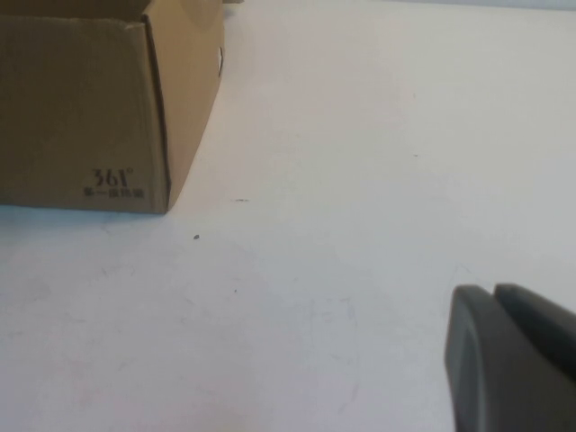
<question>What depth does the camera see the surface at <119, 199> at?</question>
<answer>34.3 centimeters</answer>
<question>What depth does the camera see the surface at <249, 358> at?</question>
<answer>27.0 centimeters</answer>
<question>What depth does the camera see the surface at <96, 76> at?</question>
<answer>28.7 centimeters</answer>
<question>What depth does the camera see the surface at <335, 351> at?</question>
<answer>27.4 centimeters</answer>
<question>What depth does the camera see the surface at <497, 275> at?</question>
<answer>31.8 centimeters</answer>
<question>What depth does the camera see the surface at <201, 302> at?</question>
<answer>29.8 centimeters</answer>
